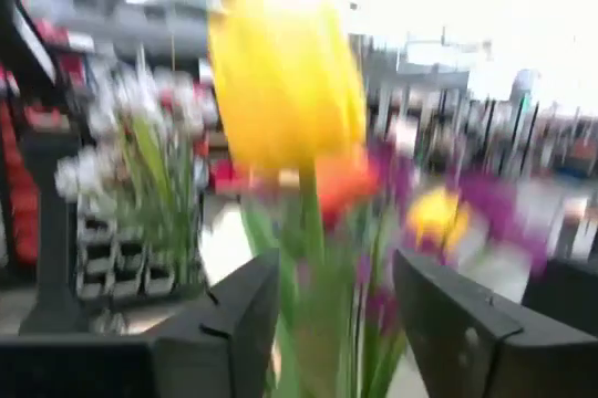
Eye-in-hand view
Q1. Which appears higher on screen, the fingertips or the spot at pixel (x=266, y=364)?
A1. The fingertips

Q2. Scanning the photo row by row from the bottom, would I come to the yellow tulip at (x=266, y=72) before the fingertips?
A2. No

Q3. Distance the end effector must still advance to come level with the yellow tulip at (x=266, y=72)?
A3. 3.0 cm

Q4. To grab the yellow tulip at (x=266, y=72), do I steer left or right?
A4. Left

